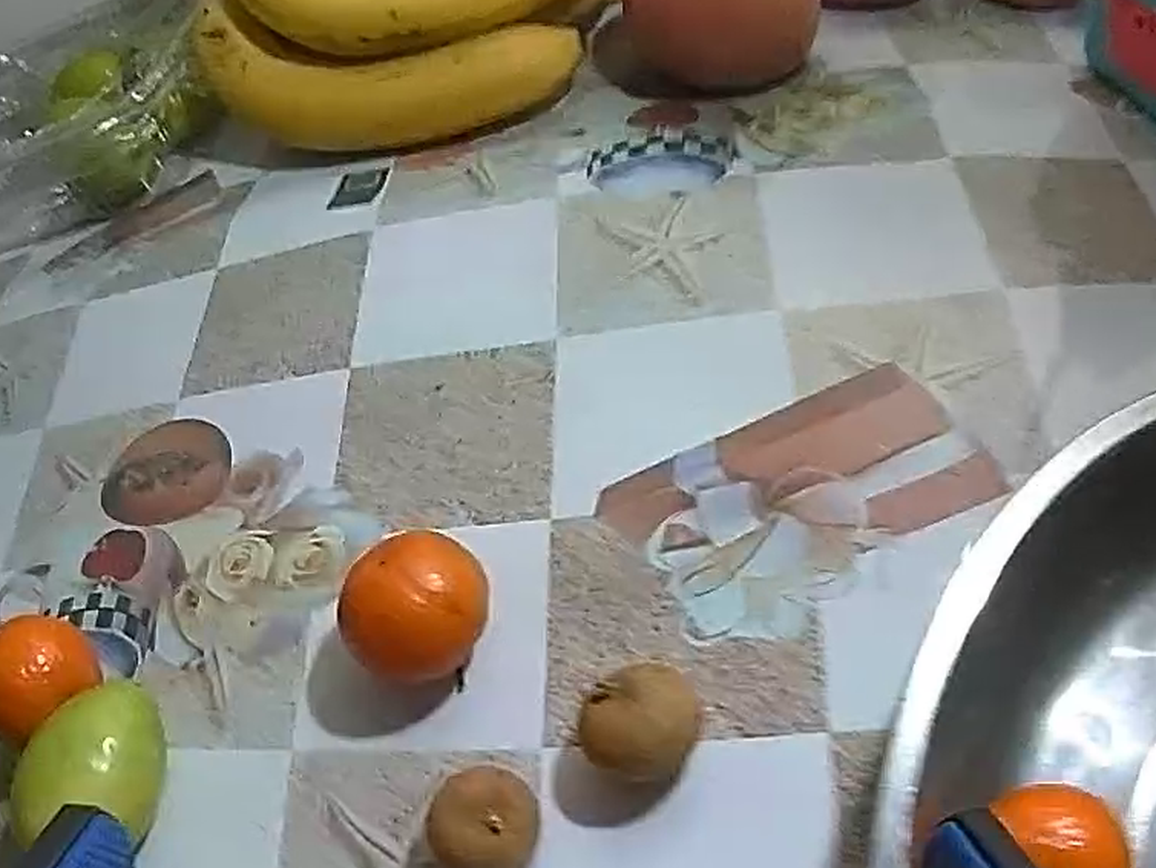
<question>Suppose a toy car drives from the orange at (x=1072, y=838) straight to the photo's right side. Does it have to cross the middle of the photo?</question>
<answer>No</answer>
<question>A tight bounding box around the orange at (x=1072, y=838) must grow to also include the brown fruit at (x=638, y=727). Which side edge has to be pushed outward, the left or right one?</question>
<answer>Left</answer>
